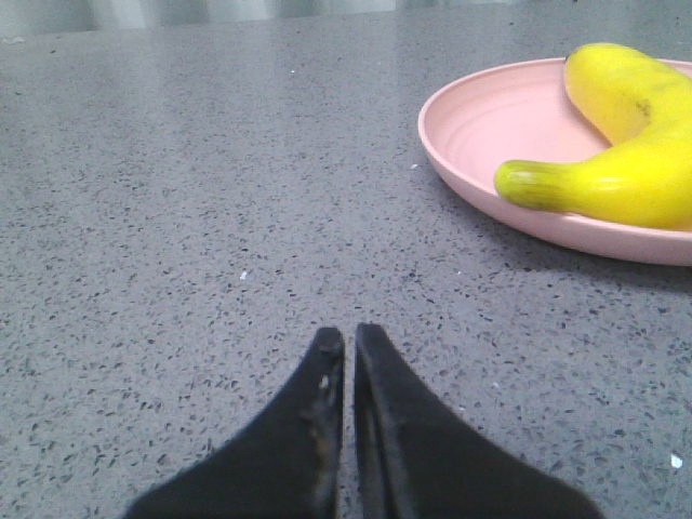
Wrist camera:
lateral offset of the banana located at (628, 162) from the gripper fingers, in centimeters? Right by 10.1 cm
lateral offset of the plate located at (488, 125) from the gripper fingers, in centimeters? Right by 8.7 cm
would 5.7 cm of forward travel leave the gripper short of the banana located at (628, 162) Yes
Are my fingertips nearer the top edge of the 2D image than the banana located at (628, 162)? No
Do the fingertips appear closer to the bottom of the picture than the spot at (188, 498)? No
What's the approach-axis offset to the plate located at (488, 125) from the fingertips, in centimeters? 21.9 cm
